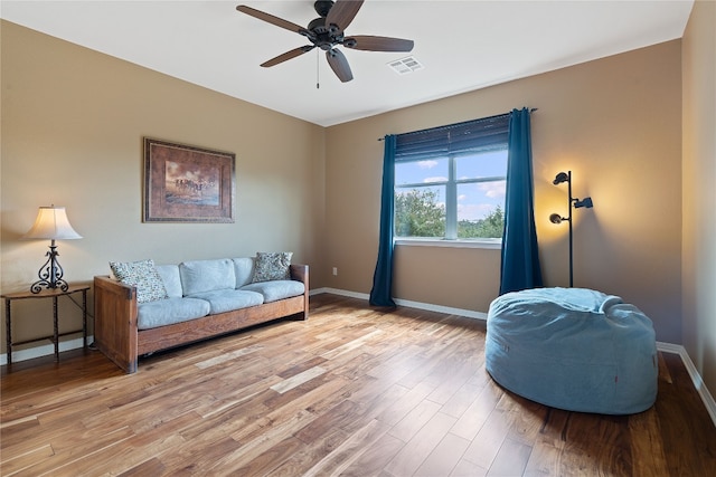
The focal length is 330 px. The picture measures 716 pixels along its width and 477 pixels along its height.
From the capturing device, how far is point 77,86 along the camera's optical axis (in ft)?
10.0

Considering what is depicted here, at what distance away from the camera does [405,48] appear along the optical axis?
248 cm

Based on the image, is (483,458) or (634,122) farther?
(634,122)

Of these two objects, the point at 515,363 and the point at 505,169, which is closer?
the point at 515,363

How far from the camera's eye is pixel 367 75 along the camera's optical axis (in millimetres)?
3660

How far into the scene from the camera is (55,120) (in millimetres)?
2936

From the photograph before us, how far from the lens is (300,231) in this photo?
5.25m

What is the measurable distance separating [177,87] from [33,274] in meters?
2.36

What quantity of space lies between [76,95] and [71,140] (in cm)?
43

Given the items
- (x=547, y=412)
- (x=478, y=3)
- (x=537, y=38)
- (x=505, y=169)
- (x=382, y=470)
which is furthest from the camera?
(x=505, y=169)

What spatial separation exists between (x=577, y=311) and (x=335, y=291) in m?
3.85

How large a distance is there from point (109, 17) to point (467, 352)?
417 cm

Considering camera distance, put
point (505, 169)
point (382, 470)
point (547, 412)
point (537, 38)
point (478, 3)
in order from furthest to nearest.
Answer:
point (505, 169) → point (537, 38) → point (478, 3) → point (547, 412) → point (382, 470)

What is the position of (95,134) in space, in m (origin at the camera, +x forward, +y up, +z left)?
(3.17, 1.01, 2.55)

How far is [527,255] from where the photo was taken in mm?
3482

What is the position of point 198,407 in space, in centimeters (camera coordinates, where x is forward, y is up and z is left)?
(208, -108, 102)

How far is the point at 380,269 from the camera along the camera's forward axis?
472 cm

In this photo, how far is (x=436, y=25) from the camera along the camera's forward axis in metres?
2.73

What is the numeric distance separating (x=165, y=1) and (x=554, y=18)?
120 inches

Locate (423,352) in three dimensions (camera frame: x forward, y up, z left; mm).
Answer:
(2990, -1048, -601)

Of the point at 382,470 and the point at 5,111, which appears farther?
the point at 5,111

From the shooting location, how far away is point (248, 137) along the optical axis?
177 inches

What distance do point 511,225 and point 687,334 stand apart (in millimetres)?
1667
